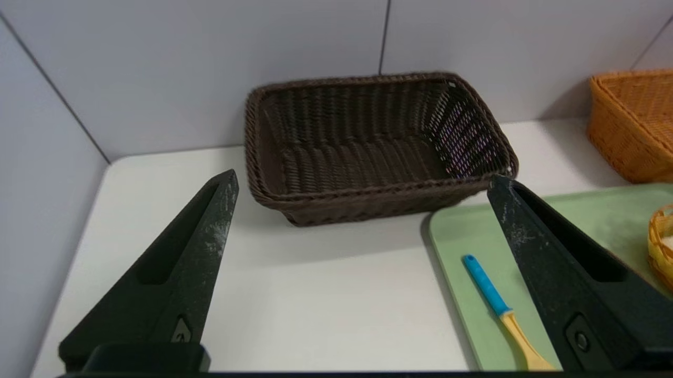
Of the two sideways gaps around the green tray near 611,213, is the gap to the left border the smaller one?
no

Where would you grab the green tray near 611,213, its left or right side, to pull it out toward the nearest side edge of the image?
right

